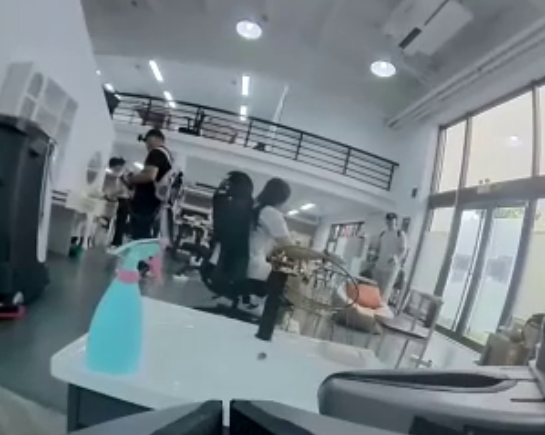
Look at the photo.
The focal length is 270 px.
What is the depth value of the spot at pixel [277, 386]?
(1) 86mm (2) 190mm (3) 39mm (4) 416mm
4
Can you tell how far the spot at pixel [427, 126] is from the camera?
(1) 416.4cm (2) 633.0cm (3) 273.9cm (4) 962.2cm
2
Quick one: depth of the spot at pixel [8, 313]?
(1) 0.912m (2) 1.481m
1
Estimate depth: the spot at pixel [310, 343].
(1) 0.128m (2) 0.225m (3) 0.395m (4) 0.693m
4
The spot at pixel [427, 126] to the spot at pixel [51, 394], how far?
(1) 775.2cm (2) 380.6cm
1
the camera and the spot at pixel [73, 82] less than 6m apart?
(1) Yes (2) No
1
